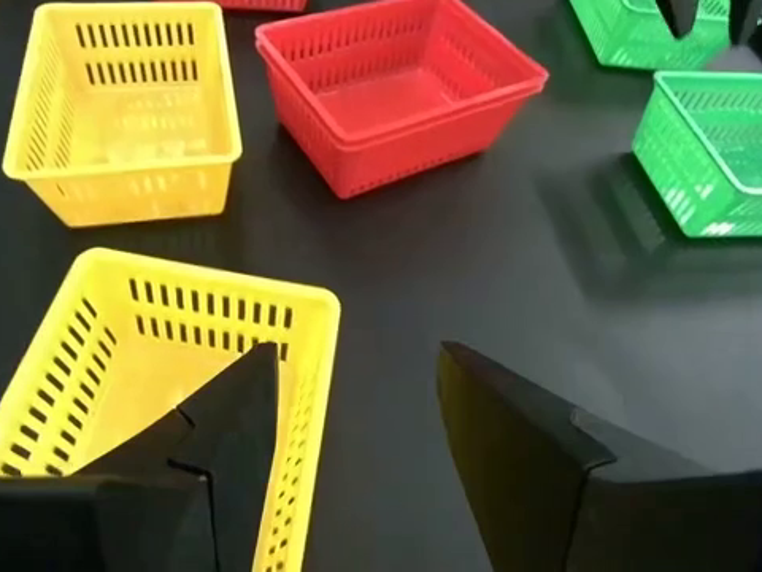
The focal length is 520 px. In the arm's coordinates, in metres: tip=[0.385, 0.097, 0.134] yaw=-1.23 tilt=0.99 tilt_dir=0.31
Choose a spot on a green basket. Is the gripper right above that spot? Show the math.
Green basket: at (732, 145)
Where the gripper would land: (331, 520)
Error right in the picture ≈ 0.306 m
Error up in the picture ≈ 0.269 m
Picture right, in the arm's axes = (cos(yaw), sin(yaw)) = (cos(-1.23), sin(-1.23)) = (0.334, -0.942)
Picture up, in the arm's axes = (-sin(yaw), cos(yaw)) = (0.942, 0.334)
Move = error right × picture right + error up × picture up = 0.306 × (0.334, -0.942) + 0.269 × (0.942, 0.334) = (0.356, -0.198) m
Target = tip + move = (0.385, 0.097) + (0.356, -0.198) = (0.741, -0.101) m
Length of the move = √(0.356² + (-0.198)²) = 0.407 m
Lined up (within 0.02 m)? 0.407 ≥ 0.02, so no
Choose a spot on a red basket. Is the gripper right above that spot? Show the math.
Red basket: at (400, 80)
Where the gripper would land: (331, 520)
Error right in the picture ≈ 0.052 m
Error up in the picture ≈ 0.309 m
Picture right, in the arm's axes = (cos(yaw), sin(yaw)) = (cos(-1.23), sin(-1.23)) = (0.334, -0.942)
Picture up, in the arm's axes = (-sin(yaw), cos(yaw)) = (0.942, 0.334)
Move = error right × picture right + error up × picture up = 0.052 × (0.334, -0.942) + 0.309 × (0.942, 0.334) = (0.308, 0.054) m
Target = tip + move = (0.385, 0.097) + (0.308, 0.054) = (0.693, 0.151) m
Length of the move = √(0.308² + 0.054²) = 0.313 m
Lined up (within 0.02 m)? 0.313 ≥ 0.02, so no
